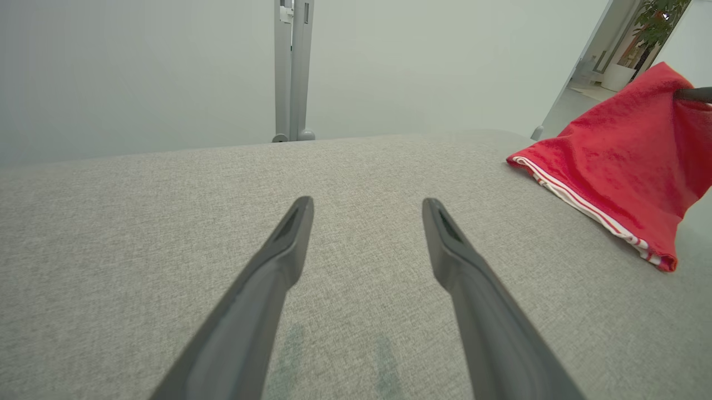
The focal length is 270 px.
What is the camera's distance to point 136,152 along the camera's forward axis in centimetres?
51.1

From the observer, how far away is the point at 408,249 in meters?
0.206

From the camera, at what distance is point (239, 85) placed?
0.532m

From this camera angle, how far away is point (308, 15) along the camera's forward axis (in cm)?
52.5

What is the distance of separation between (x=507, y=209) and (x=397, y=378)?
0.701 feet

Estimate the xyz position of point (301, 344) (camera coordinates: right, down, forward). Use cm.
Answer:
(-2.8, 8.0, 14.0)

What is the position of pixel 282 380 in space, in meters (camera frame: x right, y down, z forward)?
(-0.034, 0.089, 0.125)

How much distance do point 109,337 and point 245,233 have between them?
0.090 meters

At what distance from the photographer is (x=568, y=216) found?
0.964ft

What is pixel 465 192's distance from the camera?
29.3cm

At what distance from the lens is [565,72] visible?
3.300 feet

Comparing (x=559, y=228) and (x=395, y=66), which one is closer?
(x=559, y=228)

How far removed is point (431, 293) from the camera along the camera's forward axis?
0.587 feet

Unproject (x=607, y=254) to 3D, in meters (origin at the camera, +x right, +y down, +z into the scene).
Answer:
(0.245, 0.062, 0.254)

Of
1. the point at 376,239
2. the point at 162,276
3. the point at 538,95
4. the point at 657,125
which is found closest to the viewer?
the point at 162,276

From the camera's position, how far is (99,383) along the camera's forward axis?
0.363 feet

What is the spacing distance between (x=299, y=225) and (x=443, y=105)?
2.736 feet

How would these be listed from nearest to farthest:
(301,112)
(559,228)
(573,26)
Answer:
(559,228) < (301,112) < (573,26)

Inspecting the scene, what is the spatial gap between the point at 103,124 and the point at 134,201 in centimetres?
39.8

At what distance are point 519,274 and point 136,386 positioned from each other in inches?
9.63

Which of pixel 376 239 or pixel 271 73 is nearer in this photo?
pixel 376 239

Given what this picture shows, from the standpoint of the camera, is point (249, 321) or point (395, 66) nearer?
point (249, 321)

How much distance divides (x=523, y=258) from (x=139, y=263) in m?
0.279
